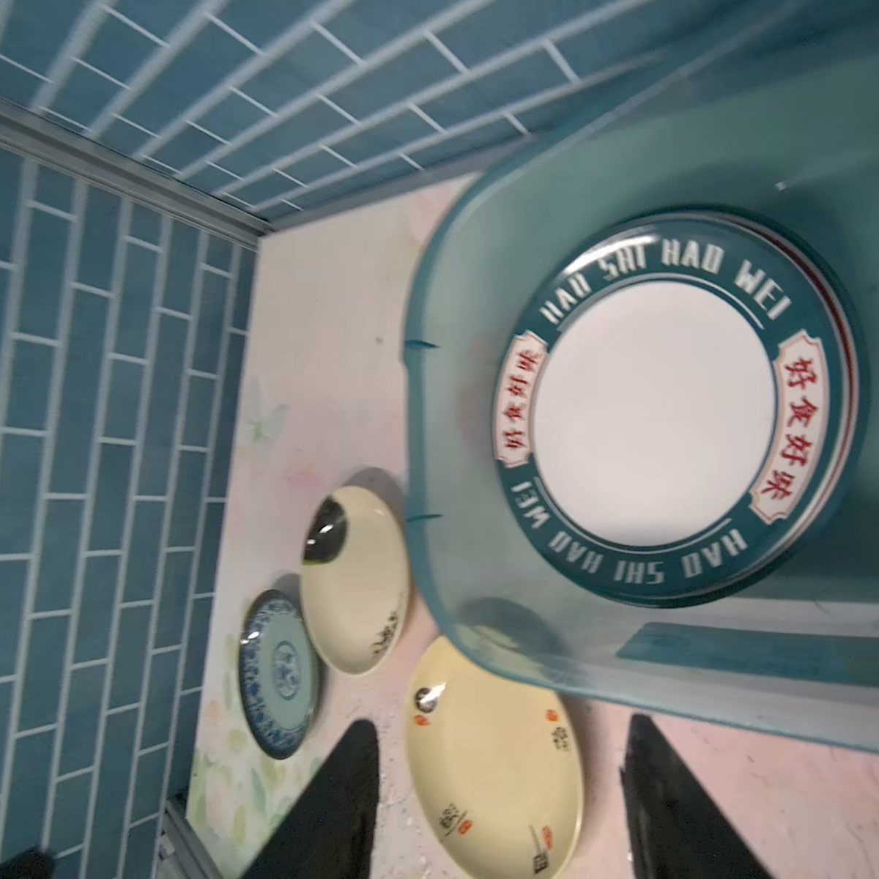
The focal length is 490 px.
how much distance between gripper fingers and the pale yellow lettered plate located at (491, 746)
The pale yellow lettered plate located at (491, 746) lies roughly 27.4 cm from the fingertips.

